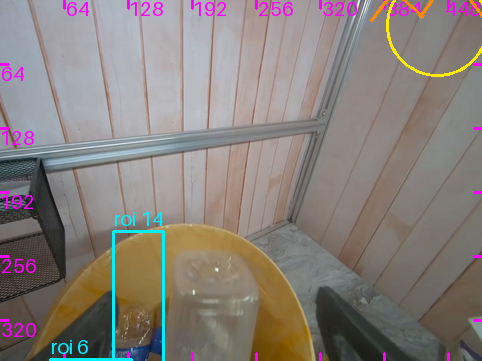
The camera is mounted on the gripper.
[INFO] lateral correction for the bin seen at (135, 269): left
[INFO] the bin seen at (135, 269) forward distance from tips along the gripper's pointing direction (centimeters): 16.6
